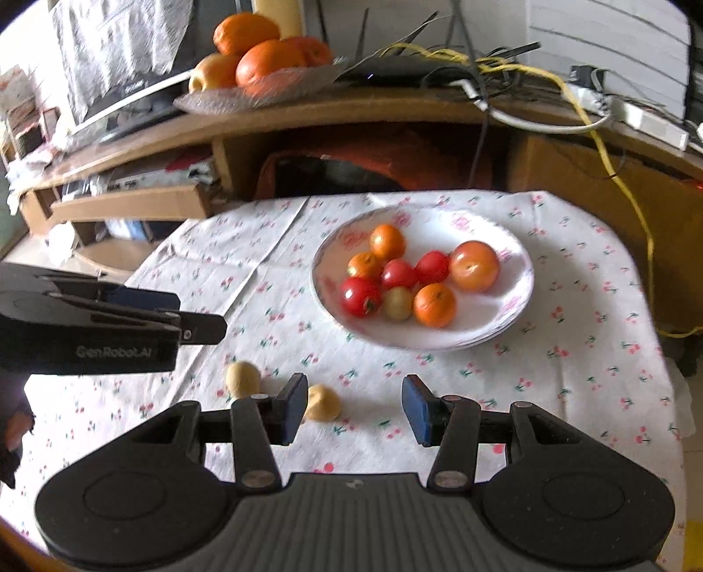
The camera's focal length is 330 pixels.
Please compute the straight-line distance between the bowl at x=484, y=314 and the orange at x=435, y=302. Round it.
2 inches
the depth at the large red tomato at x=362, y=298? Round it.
9 inches
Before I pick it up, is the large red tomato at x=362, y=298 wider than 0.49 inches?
yes
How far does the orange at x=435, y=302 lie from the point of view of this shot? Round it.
9 inches
